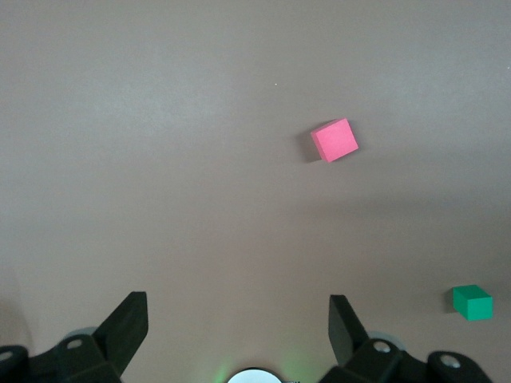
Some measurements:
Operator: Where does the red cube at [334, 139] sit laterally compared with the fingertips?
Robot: Right 14.6 centimetres.
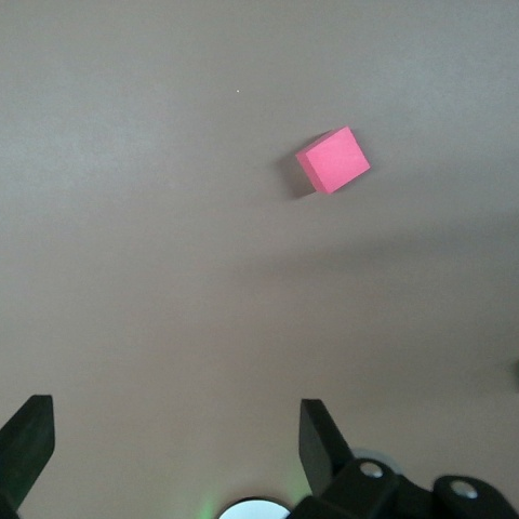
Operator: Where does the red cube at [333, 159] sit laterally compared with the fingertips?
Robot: Right 16.7 centimetres.
